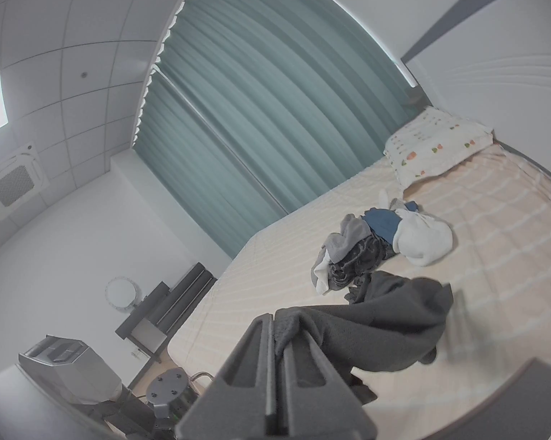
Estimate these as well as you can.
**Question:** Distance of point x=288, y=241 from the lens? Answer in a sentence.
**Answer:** It's about 1.22 metres away.

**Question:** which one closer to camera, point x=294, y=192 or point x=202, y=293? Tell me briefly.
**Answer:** Should be point x=294, y=192.

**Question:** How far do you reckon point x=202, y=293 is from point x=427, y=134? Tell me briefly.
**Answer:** Estimated: 3.20 metres.

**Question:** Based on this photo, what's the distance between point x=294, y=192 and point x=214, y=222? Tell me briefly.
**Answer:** Around 1.53 metres, point to point.

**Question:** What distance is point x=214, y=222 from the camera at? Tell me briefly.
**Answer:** Depth: 2.91 metres.

